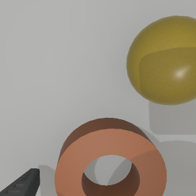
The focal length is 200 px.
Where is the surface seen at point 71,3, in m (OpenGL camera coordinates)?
(-0.014, 0.049, -0.105)

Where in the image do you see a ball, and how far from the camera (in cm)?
(174, 60), 7.5 cm

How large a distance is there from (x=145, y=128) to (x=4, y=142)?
0.09 metres

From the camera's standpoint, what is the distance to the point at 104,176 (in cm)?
12.6

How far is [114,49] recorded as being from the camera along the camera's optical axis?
0.365ft

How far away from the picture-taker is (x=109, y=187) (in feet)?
0.41

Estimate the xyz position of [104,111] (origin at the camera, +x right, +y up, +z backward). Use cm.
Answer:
(0.3, -0.8, -11.8)

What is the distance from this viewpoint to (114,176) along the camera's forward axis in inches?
4.99

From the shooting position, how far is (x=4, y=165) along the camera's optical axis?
120 mm

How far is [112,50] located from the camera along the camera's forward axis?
111mm

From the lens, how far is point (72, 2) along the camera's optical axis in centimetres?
10.5

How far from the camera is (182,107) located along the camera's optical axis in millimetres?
120
